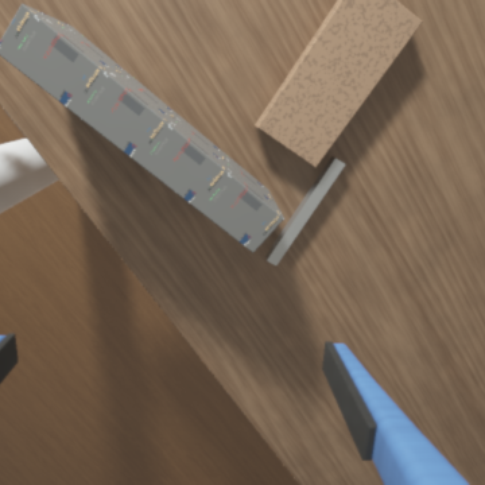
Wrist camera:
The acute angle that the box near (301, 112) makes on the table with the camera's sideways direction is 56 deg.
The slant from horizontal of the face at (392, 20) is 0 deg.
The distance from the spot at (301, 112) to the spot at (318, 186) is 8cm.
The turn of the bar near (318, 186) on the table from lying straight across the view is 59 deg.
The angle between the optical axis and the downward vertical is 20 deg.
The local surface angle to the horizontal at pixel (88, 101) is 0 deg.
